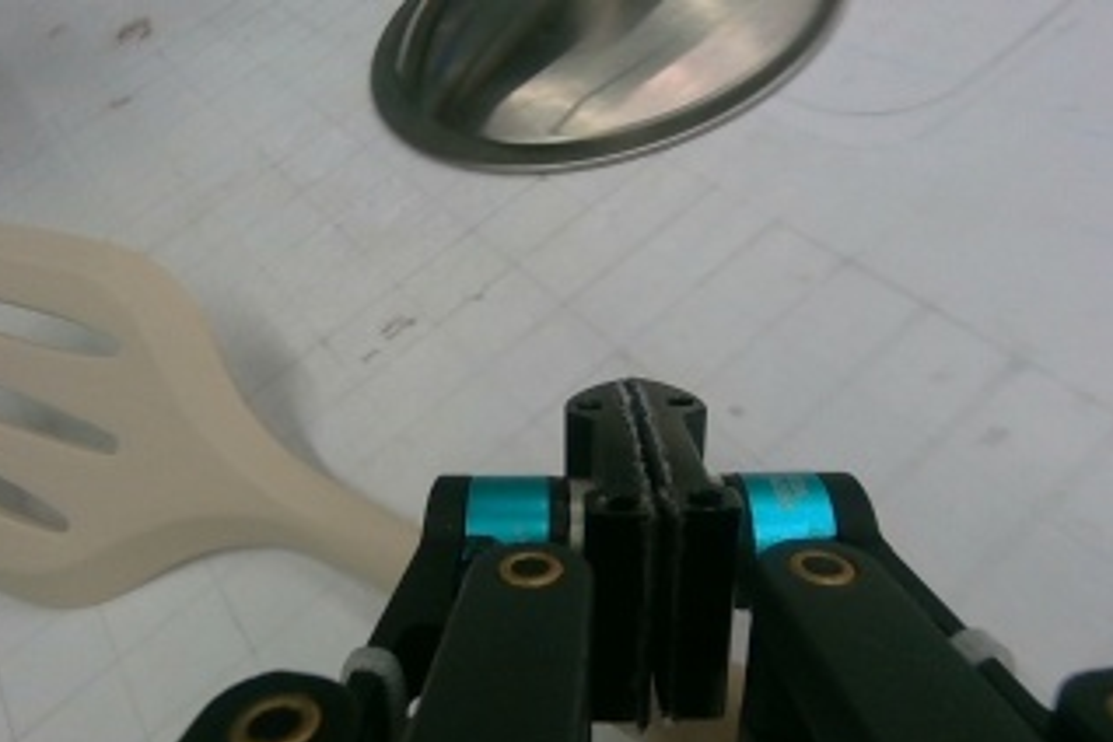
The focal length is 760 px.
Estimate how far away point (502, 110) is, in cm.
21.7
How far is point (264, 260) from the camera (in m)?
0.211
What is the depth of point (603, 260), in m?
0.179
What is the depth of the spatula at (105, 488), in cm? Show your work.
True span ≈ 7.4 cm
Edges: (71, 605), (170, 276)
Span in the image = √((170 − 71)² + (605 − 276)²) = 344 px
Distance = focal length × true span / span in the image = 760 × 7.4 / 344 = 16.3 cm
